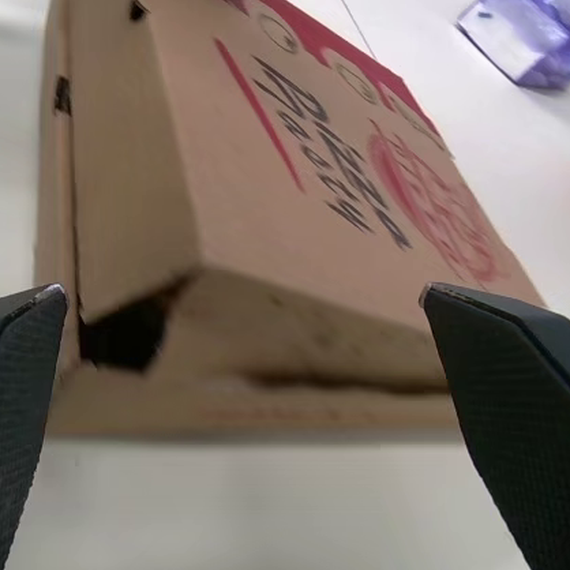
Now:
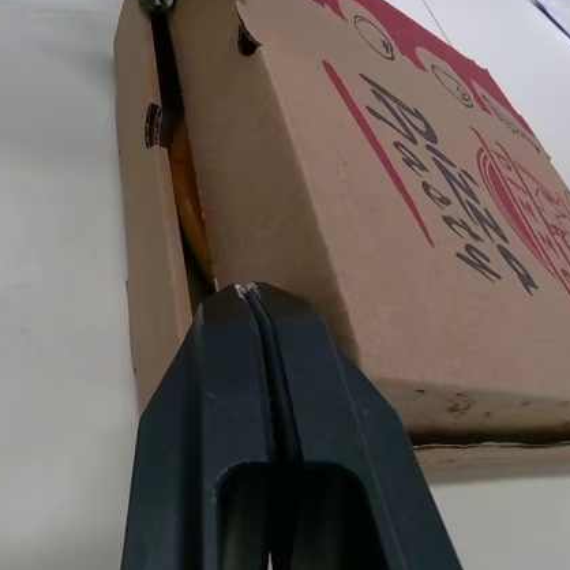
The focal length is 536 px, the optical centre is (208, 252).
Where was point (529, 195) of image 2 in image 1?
[420, 180]
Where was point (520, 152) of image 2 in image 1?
[414, 144]
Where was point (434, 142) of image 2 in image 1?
[323, 121]
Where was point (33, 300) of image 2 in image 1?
out of view
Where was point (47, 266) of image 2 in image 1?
out of view
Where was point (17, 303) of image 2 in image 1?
out of view
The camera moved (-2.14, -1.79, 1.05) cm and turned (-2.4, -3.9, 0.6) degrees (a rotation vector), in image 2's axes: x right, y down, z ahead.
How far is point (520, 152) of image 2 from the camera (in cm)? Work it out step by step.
In image 1: (414, 144)
Lens distortion: small
Without the rotation = (414, 144) rotated by (2.4, 3.9, -0.6) degrees = (458, 114)
Parallax in x = 458 - 520 = -62 px
Pixels from centre = 458 - 208 = 250 px
Depth = (focal length * move right - pixels from centre * move ahead) / parallax = (536 * (-2.14) - 250 * 1.05) / (-62) = (-1147.04 - 262.5) / (-62) = -1409.54 / (-62) = 22.7 cm
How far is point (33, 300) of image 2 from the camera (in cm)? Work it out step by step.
In image 1: out of view, so can't triangulate
Depth: about 15.0 cm
